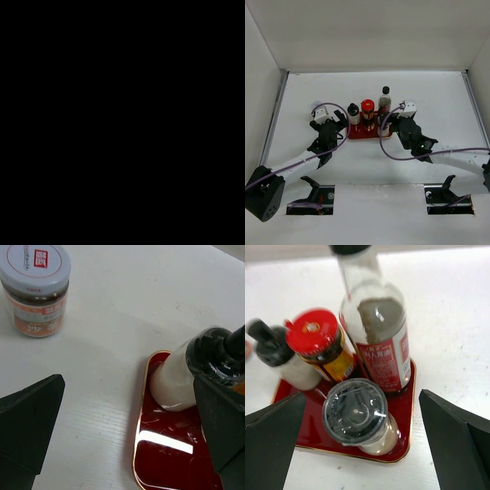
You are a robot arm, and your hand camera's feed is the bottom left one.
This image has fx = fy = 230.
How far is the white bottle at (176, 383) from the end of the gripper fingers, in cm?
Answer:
around 9.8cm
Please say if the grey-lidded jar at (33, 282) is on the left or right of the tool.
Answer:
left
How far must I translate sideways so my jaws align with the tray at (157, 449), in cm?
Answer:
3.1cm right
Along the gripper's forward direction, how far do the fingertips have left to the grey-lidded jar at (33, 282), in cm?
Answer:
around 8.3cm
